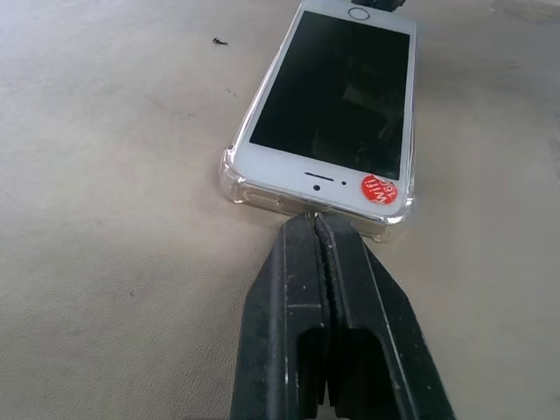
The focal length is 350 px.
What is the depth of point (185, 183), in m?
0.111
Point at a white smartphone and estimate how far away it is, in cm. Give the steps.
Location: (331, 105)
Edge pixels: (257, 92), (413, 133)
Apparent span = sqrt((413 - 257)**2 + (133 - 92)**2) = 161 px
Real span ~ 5.9 cm
Distance from the camera = focal length * real span / apparent span = 350 * 5.9 / 161 = 12.8 cm
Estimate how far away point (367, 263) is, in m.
0.070
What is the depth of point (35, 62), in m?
0.136
